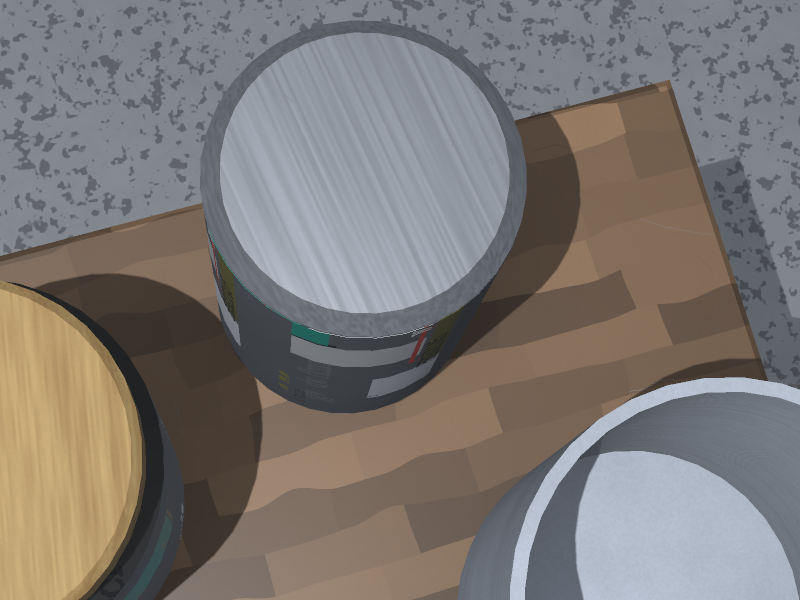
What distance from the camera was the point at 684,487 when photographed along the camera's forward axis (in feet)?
1.584

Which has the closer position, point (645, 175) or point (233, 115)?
point (233, 115)

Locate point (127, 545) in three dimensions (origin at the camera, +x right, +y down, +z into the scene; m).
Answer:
(-0.055, 0.050, 0.377)

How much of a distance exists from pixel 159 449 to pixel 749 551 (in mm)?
173

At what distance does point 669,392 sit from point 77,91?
43.83 inches

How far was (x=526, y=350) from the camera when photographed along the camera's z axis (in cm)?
49.1

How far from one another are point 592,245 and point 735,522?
82 mm

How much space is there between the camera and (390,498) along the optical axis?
48.1 centimetres

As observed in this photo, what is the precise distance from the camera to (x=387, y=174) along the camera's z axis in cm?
37.2

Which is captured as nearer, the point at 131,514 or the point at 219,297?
the point at 131,514

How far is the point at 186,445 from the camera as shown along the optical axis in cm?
48.0

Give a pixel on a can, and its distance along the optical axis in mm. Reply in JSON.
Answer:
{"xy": [357, 210], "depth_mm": 370}

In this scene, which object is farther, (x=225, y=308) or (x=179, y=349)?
(x=179, y=349)

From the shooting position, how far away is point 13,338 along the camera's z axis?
367mm

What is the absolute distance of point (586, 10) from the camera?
1475 mm

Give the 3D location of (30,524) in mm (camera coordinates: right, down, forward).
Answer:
(-71, 43, 360)

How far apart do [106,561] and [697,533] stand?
180 mm

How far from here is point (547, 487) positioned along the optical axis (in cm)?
37.3
